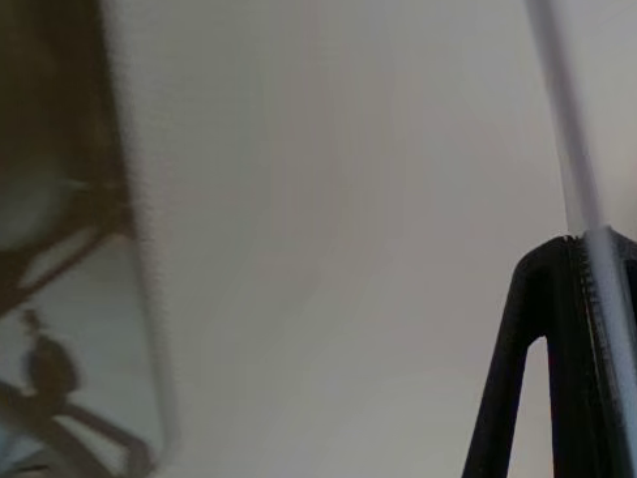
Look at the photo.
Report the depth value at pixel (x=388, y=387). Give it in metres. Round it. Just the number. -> 0.41
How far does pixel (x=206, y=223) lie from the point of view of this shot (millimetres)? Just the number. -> 254
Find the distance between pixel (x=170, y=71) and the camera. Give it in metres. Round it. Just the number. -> 0.22
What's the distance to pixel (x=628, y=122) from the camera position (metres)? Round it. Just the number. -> 0.72
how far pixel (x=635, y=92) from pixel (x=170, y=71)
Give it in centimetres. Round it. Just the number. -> 58
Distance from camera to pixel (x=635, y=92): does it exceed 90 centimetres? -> Nope.
